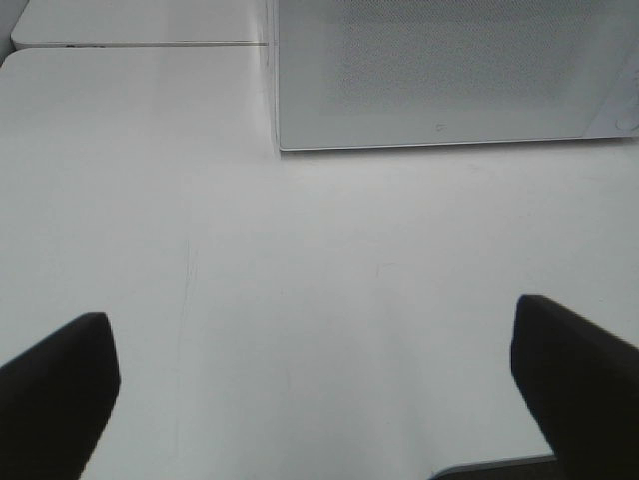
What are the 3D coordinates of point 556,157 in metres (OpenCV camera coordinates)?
(0.266, -0.067, 0.552)

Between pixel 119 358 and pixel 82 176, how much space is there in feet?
0.73

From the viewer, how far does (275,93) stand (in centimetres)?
48.6

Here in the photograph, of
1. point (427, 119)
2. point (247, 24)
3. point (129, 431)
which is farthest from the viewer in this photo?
point (247, 24)

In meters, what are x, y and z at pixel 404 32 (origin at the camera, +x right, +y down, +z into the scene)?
(0.077, -0.163, 0.436)

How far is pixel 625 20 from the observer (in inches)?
17.79

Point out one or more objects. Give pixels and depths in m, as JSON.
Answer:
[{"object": "microwave", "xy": [449, 70], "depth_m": 0.470}]

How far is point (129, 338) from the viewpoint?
15.38 inches

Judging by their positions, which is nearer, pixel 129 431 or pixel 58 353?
pixel 58 353

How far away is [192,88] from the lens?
627 mm

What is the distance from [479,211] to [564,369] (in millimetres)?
411

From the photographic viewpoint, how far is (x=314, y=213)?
48.7cm

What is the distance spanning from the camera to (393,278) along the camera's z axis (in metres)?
0.44

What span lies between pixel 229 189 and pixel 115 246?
12.2 centimetres

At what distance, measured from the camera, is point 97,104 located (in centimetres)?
59.9

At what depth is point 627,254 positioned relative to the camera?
1.518 feet

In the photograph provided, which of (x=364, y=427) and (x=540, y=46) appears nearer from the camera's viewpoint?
(x=364, y=427)

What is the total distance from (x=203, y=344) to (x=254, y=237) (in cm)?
11.4
